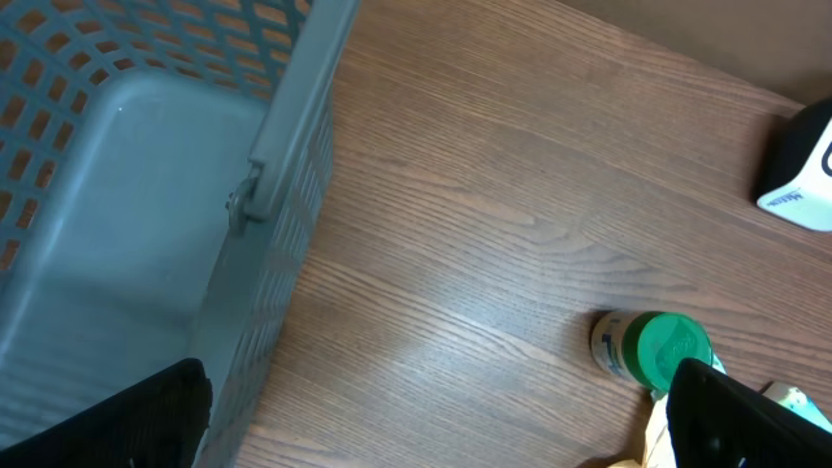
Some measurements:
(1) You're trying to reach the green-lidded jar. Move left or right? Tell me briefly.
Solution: Easy: right.
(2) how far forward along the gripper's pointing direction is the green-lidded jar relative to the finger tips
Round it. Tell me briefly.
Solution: Looks like 0.16 meters.
